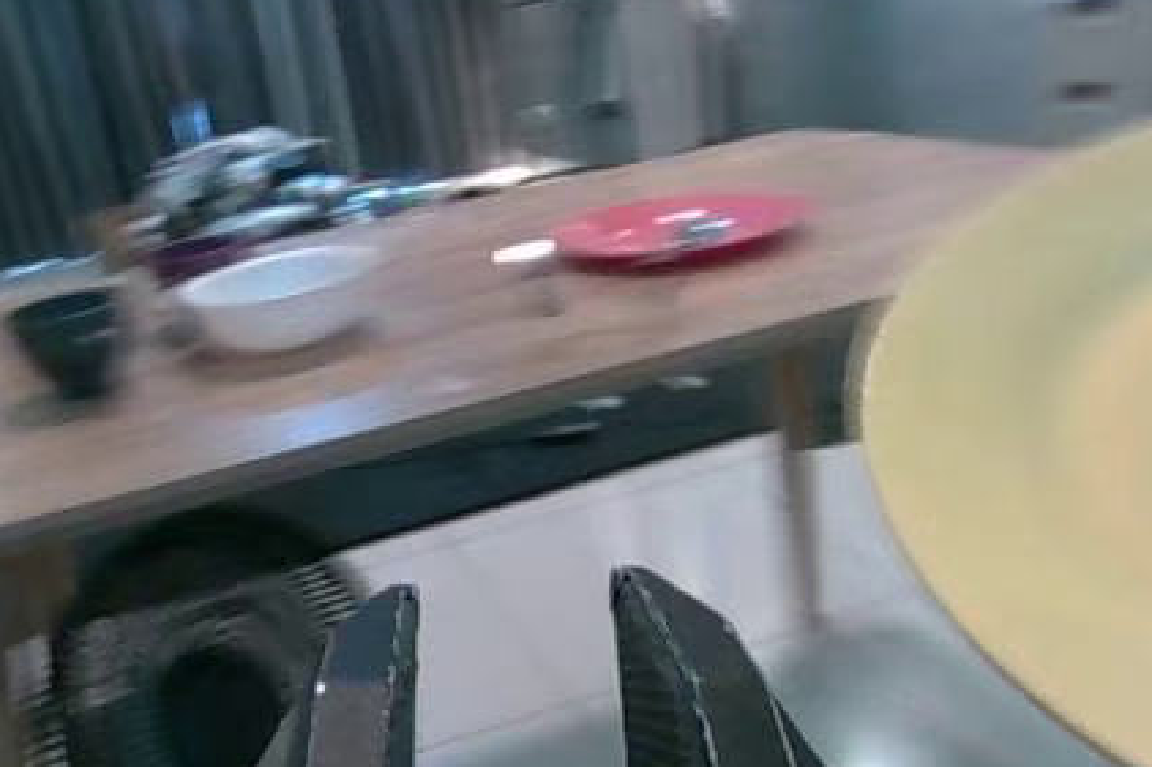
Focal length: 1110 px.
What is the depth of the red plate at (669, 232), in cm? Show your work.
Real size ≈ 18.8 cm
Edge pixels: (560, 248), (806, 213)
Size in the image = √((806 − 560)² + (248 − 213)²) = 248 px
Depth = focal length × real size / size in the image = 1110 × 18.8 / 248 = 84.1 cm
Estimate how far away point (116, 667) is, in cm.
75.7
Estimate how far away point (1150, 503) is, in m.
0.18
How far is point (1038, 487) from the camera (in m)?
0.18
